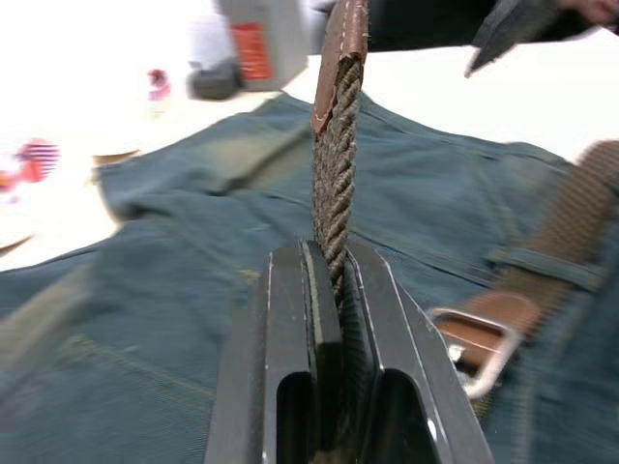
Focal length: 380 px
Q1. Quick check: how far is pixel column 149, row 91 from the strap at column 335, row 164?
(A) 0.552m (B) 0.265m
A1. A

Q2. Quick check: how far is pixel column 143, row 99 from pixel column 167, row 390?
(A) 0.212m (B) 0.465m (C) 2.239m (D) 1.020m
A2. B

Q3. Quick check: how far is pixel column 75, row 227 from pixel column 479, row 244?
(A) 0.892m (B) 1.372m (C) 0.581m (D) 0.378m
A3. D

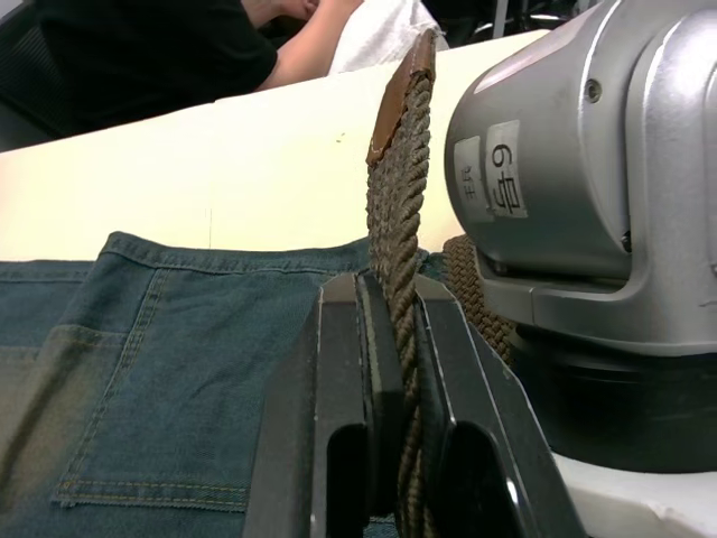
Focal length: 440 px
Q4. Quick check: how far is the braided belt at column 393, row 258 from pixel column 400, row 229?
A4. 0.005m

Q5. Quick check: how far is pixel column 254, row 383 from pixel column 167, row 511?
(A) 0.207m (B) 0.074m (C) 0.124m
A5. B

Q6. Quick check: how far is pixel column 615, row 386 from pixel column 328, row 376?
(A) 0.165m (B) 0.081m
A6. B

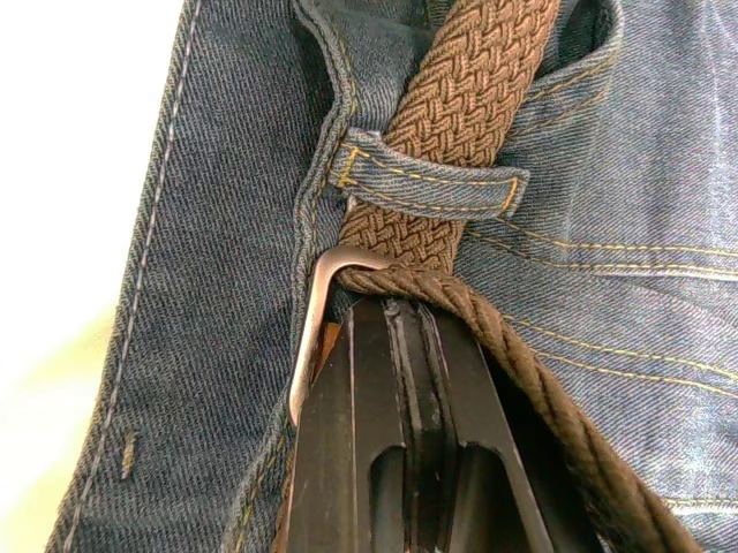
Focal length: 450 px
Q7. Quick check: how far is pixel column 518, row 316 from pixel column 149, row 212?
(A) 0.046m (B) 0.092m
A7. B

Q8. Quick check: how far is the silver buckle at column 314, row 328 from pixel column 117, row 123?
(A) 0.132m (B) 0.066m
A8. B

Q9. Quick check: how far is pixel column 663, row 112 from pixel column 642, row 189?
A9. 0.029m

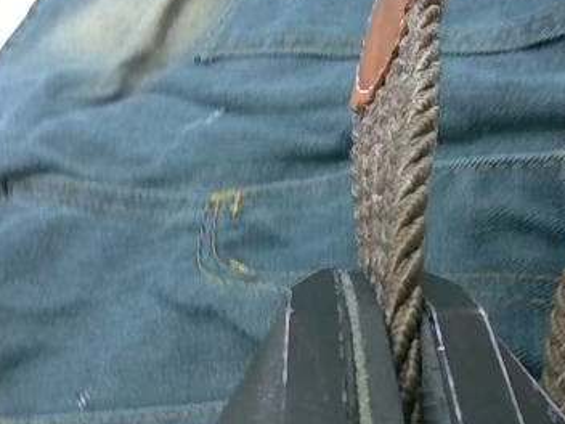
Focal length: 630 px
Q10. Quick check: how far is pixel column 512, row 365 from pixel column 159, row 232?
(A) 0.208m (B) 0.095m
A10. A

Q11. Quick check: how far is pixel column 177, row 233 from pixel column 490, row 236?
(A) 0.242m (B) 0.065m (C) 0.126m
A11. C

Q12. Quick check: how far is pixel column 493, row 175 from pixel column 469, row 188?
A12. 0.008m

